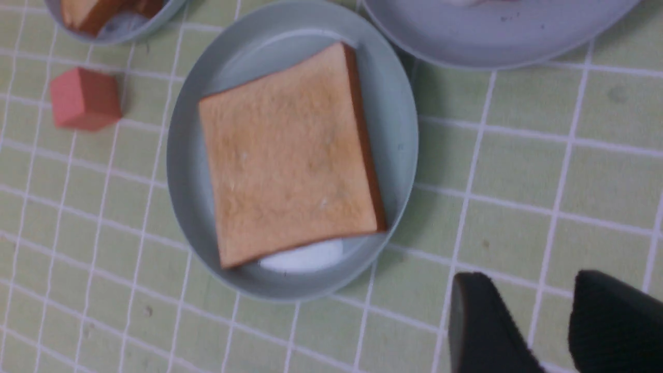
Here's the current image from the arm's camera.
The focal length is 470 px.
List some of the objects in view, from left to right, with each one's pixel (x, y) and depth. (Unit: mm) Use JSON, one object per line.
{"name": "red cube", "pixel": [82, 98], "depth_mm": 362}
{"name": "gray bowl", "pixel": [124, 27], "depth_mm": 377}
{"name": "gray plate", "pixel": [277, 36], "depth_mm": 332}
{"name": "toasted bread slice", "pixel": [291, 165], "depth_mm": 302}
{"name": "gray plate", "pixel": [491, 34], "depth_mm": 278}

